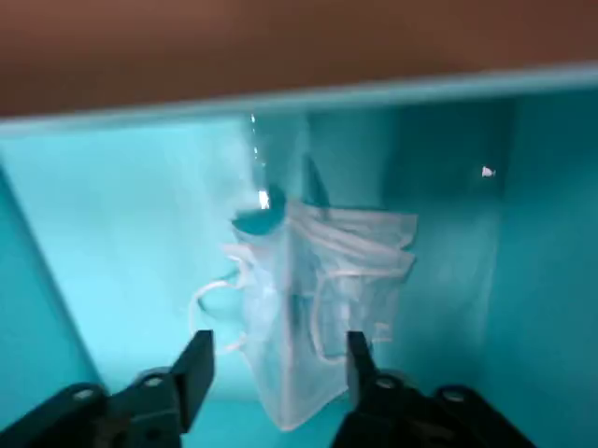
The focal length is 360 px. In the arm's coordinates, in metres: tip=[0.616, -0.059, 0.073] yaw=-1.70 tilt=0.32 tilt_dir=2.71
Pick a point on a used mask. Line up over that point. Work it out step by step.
Used mask: at (312, 298)
Where the gripper would land: (293, 293)
Gap right in the image ≈ 0.009 m
Gap up in the image ≈ -0.008 m
Image right, in the arm's axes = (cos(yaw), sin(yaw)) = (cos(-1.70), sin(-1.70)) = (-0.129, -0.992)
Image up, in the arm's axes = (-sin(yaw), cos(yaw)) = (0.992, -0.129)
Move = gap right * image right + gap up * image up = 0.009 * (-0.129, -0.992) + (-0.008) * (0.992, -0.129) = (-0.009, -0.008) m
New position = tip + move = (0.616, -0.059) + (-0.009, -0.008) = (0.607, -0.067) m
Length of the move = sqrt((-0.009)^2 + (-0.008)^2) = 0.012 m
Lined up before moving (within 0.02 m)? 0.012 < 0.02, so yes
